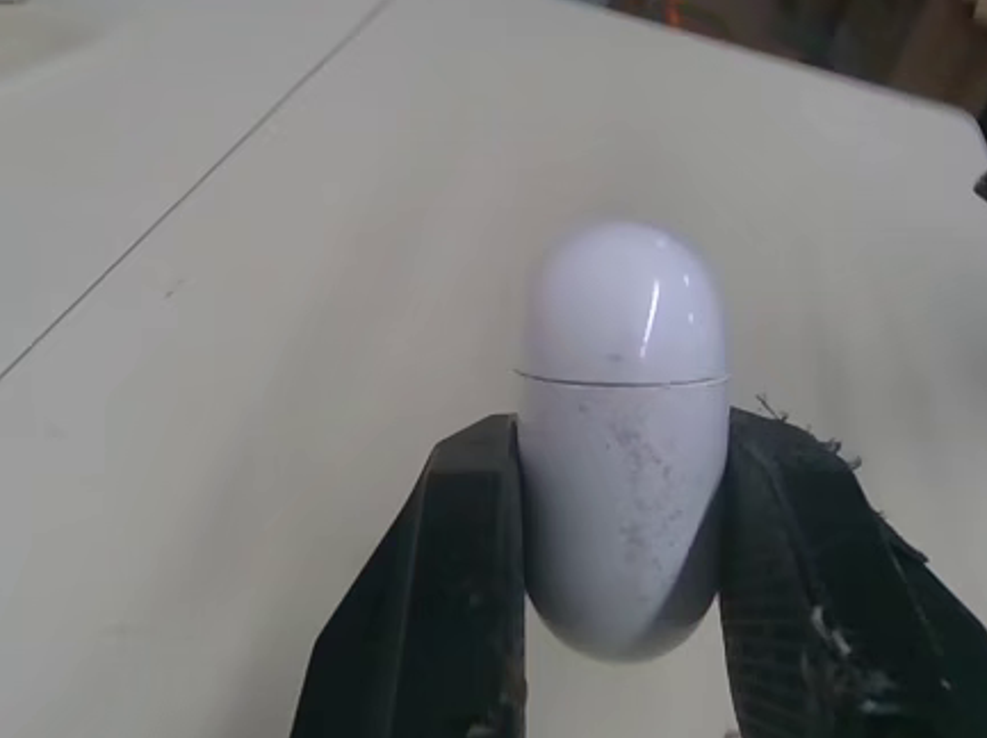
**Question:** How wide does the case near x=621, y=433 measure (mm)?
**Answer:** That'd be about 19 mm.

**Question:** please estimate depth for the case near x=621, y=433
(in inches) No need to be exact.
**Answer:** I'd say 3 in.

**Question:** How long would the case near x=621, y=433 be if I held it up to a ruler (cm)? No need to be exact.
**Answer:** My estimate is 4 cm.

